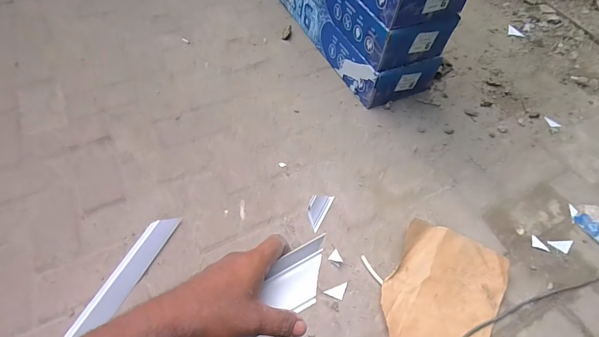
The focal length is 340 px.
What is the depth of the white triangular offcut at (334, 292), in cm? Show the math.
Edges: (323, 292), (347, 282)
Actual size ≈ 5.5 cm
Size in pixels = √((347 − 323)² + (292 − 282)²) = 26 px
Depth = focal length × actual size ÷ size in pixels = 340 × 5.5 ÷ 26 = 71.9 cm
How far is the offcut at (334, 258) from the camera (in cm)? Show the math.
Edges: (330, 253), (342, 262)
Actual size ≈ 3.3 cm
Size in pixels = √((342 − 330)² + (262 − 253)²) = 15 px
Depth = focal length × actual size ÷ size in pixels = 340 × 3.3 ÷ 15 = 74.8 cm
